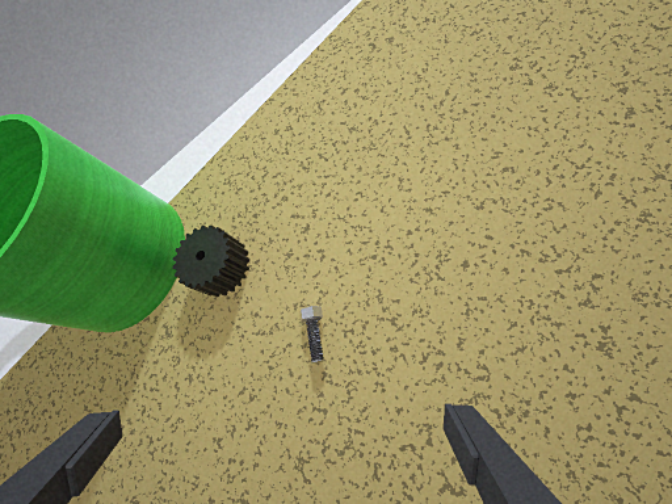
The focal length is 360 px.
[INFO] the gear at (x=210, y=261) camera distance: 18cm.
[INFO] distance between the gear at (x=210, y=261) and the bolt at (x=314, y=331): 6cm.
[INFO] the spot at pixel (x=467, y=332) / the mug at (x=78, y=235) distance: 16cm.
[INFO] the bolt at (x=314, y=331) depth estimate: 16cm.
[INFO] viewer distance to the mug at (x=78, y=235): 15cm.
